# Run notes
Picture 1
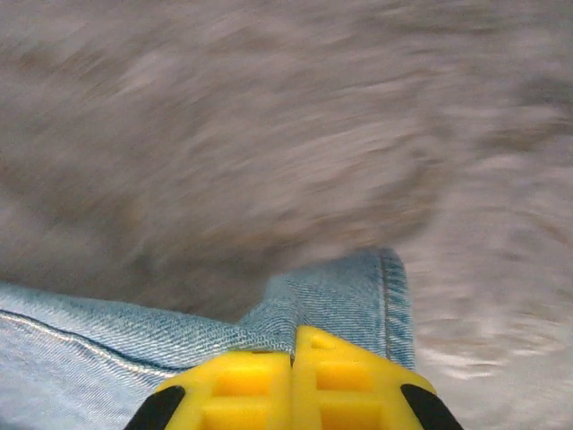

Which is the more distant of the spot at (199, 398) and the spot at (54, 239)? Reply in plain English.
It would be the spot at (54, 239).
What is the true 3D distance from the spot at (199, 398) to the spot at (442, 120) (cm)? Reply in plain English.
29.4 centimetres or so.
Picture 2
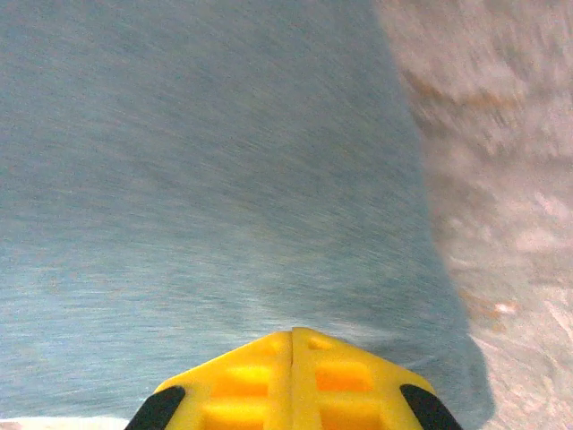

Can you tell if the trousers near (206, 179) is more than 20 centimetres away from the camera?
no
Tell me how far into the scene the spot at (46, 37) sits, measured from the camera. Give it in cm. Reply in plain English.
The spot at (46, 37) sits about 15.0 centimetres away.
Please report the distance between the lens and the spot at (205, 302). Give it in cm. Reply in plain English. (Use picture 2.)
15.6 centimetres, roughly.
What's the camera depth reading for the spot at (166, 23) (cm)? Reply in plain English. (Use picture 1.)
Maybe 29.4 centimetres.
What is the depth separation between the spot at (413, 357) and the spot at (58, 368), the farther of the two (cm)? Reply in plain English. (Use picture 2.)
by 2.4 centimetres
